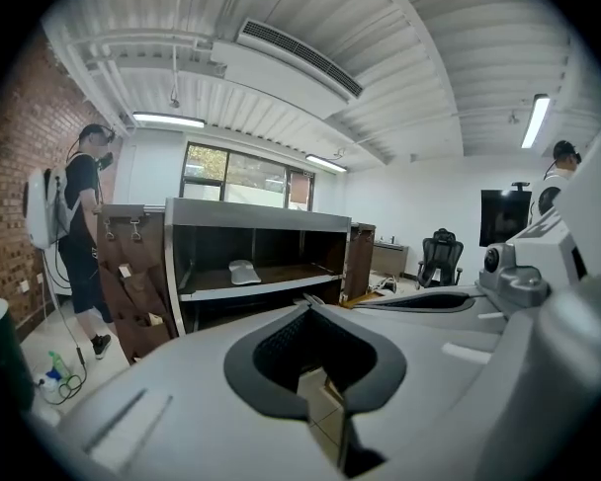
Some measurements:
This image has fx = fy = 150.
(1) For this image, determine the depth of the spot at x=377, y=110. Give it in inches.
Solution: Somewhere near 65.4 in.
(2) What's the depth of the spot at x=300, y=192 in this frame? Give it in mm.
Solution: Depth: 4224 mm.
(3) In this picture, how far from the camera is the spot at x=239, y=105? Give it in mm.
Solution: Somewhere near 1821 mm.
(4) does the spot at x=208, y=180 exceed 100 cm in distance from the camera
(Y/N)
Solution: Y
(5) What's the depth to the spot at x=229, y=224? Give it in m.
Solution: It's roughly 0.446 m from the lens.
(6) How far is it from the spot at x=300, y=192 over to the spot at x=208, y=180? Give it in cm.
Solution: It's about 247.0 cm.
